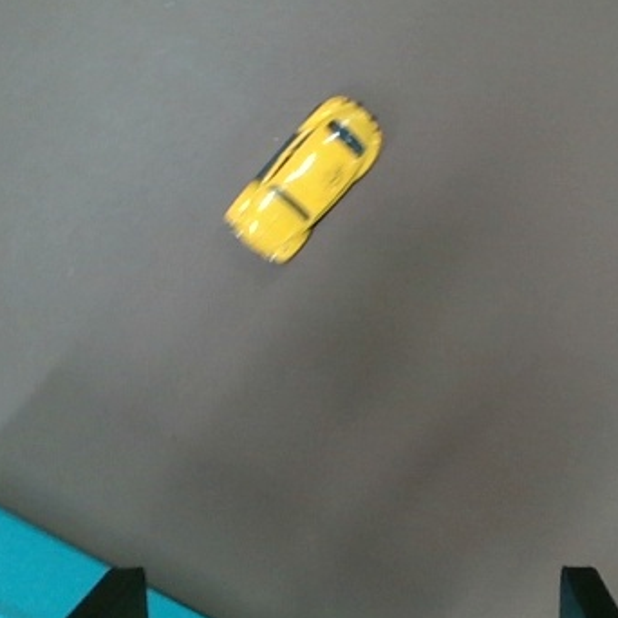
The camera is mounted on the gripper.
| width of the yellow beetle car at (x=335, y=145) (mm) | 42 |
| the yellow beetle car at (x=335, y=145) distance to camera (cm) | 38.2 |
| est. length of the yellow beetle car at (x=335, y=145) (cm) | 10.2 |
